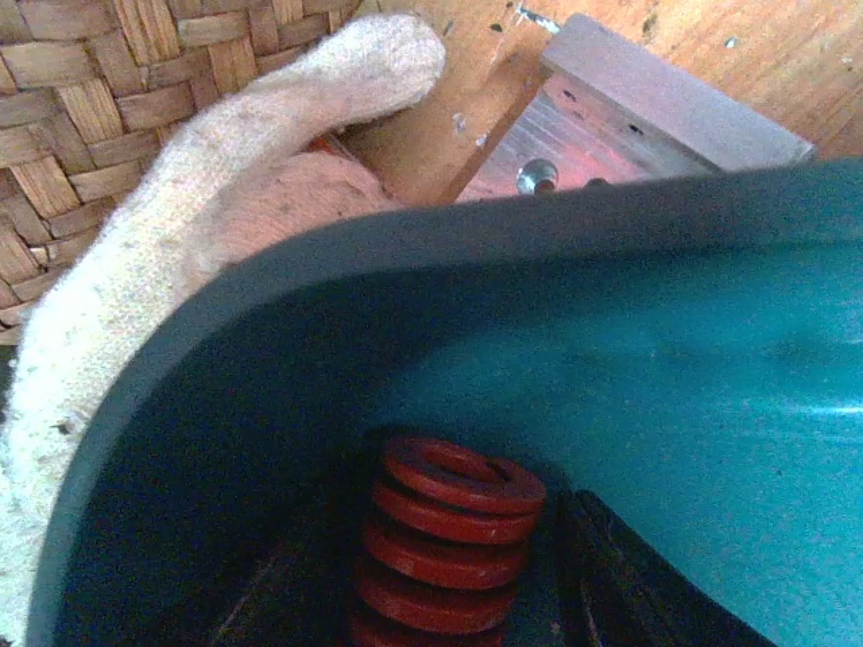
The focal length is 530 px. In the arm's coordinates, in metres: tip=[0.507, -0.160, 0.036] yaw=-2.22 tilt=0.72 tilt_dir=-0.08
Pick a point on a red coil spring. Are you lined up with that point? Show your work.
Red coil spring: at (453, 518)
Going straight down, the gripper lands at: (444, 514)
Error right in the picture ≈ 0.009 m
Error up in the picture ≈ 0.003 m
Picture right, in the arm's axes = (cos(yaw), sin(yaw)) = (cos(-2.22), sin(-2.22)) = (-0.605, -0.797)
Picture up, in the arm's axes = (-sin(yaw), cos(yaw)) = (0.797, -0.605)
Move = error right × picture right + error up × picture up = 0.009 × (-0.605, -0.797) + 0.003 × (0.797, -0.605) = (-0.003, -0.009) m
New position = tip + move = (0.507, -0.160) + (-0.003, -0.009) = (0.504, -0.169) m
Distance to move = √((-0.003)² + (-0.009)²) = 0.009 m
Lined up (within 0.02 m)? 0.009 < 0.02, so yes
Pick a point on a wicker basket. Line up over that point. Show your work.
Wicker basket: at (103, 77)
Going straight down, the gripper lands at: (444, 514)
Error right in the picture ≈ -0.052 m
Error up in the picture ≈ 0.080 m
Picture right, in the arm's axes = (cos(yaw), sin(yaw)) = (cos(-2.22), sin(-2.22)) = (-0.605, -0.797)
Picture up, in the arm's axes = (-sin(yaw), cos(yaw)) = (0.797, -0.605)
Move = error right × picture right + error up × picture up = -0.052 × (-0.605, -0.797) + 0.080 × (0.797, -0.605) = (0.095, -0.007) m
New position = tip + move = (0.507, -0.160) + (0.095, -0.007) = (0.602, -0.167) m
Distance to move = √(0.095² + (-0.007)²) = 0.095 m
Already lined up (within 0.02 m)? 0.095 ≥ 0.02, so no
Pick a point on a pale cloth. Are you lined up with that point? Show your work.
Pale cloth: at (225, 192)
Going straight down, the gripper lands at: (444, 514)
Error right in the picture ≈ -0.033 m
Error up in the picture ≈ 0.059 m
Picture right, in the arm's axes = (cos(yaw), sin(yaw)) = (cos(-2.22), sin(-2.22)) = (-0.605, -0.797)
Picture up, in the arm's axes = (-sin(yaw), cos(yaw)) = (0.797, -0.605)
Move = error right × picture right + error up × picture up = -0.033 × (-0.605, -0.797) + 0.059 × (0.797, -0.605) = (0.067, -0.009) m
New position = tip + move = (0.507, -0.160) + (0.067, -0.009) = (0.574, -0.169) m
Distance to move = √(0.067² + (-0.009)²) = 0.068 m
Lined up (within 0.02 m)? 0.068 ≥ 0.02, so no
